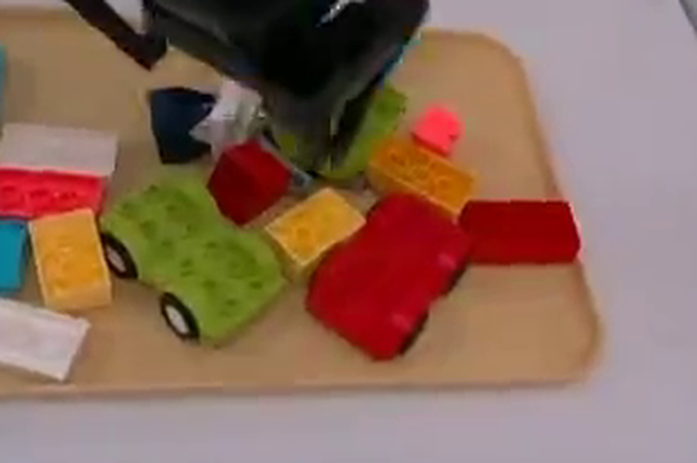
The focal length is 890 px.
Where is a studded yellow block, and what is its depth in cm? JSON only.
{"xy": [75, 279], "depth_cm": 44.1}
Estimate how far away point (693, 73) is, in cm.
67.3
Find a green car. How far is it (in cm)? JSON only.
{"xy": [169, 241], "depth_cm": 46.2}
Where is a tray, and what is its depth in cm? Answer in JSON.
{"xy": [518, 324], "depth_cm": 49.3}
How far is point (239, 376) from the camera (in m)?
0.443
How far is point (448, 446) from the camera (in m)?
0.442
